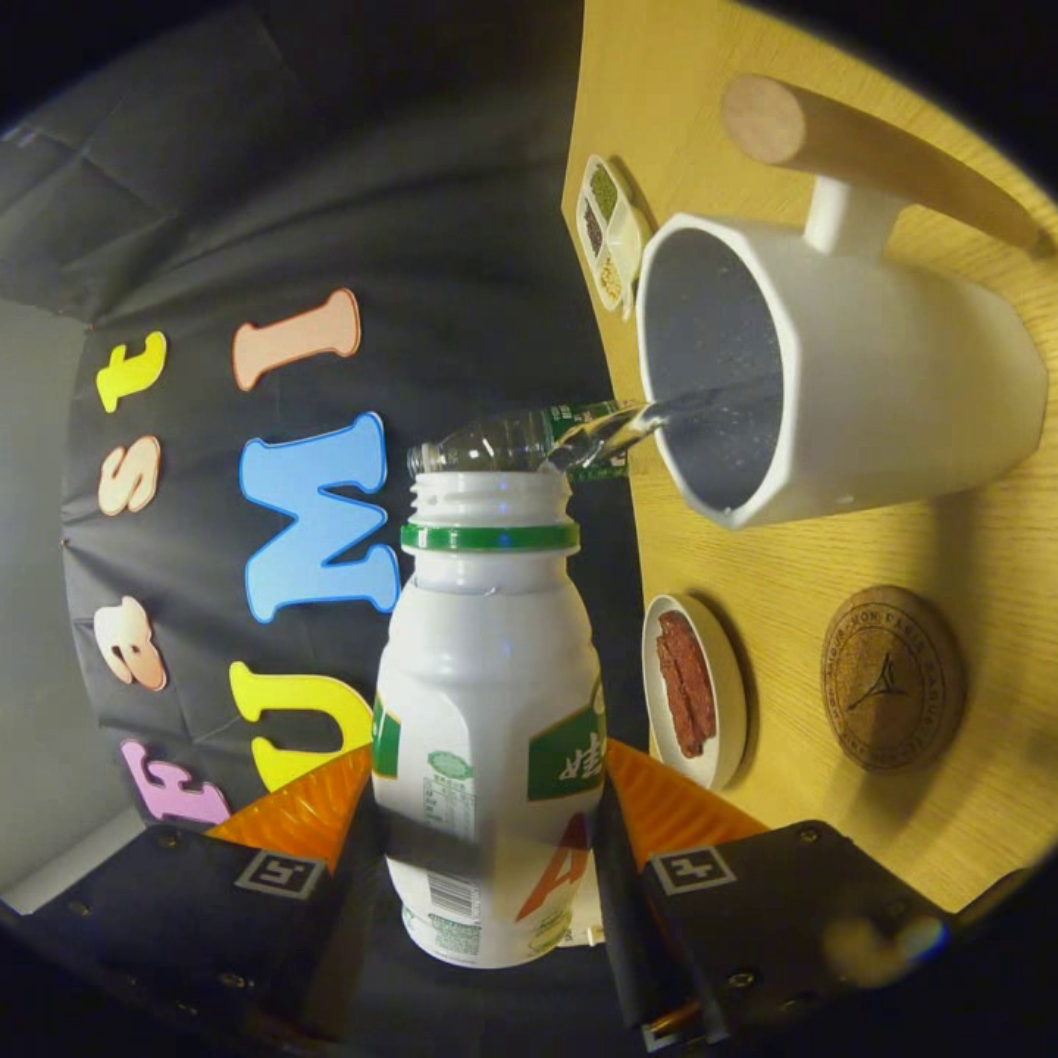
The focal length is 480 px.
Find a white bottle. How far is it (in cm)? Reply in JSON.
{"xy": [487, 706], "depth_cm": 9.1}
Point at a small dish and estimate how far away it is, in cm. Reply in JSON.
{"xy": [695, 691], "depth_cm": 35.3}
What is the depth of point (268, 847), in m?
0.07
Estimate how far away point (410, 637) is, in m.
0.10
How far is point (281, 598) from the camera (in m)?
0.76
